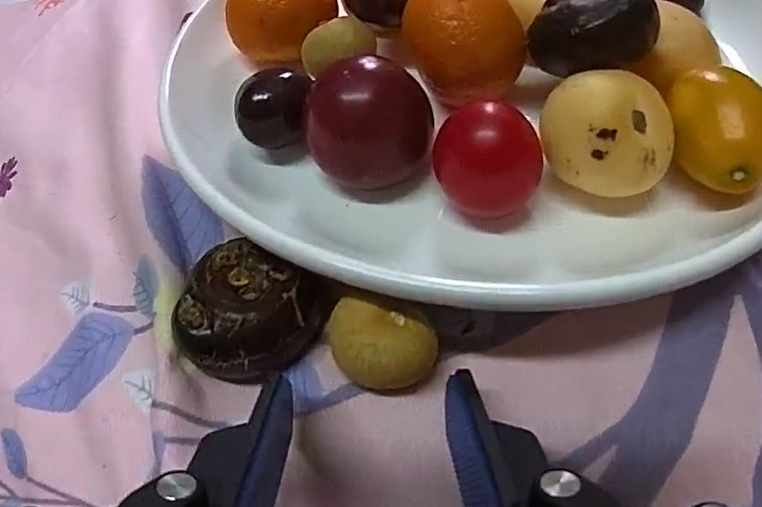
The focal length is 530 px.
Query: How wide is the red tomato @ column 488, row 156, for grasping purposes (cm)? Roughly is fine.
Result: Roughly 3 cm
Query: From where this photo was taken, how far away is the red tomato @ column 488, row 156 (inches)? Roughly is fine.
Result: Roughly 5 in
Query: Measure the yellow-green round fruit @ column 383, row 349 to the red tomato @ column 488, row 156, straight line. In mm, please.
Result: Roughly 56 mm
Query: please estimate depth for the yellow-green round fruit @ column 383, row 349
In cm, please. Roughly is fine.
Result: Roughly 12 cm
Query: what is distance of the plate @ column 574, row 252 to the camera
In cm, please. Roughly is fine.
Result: Roughly 14 cm
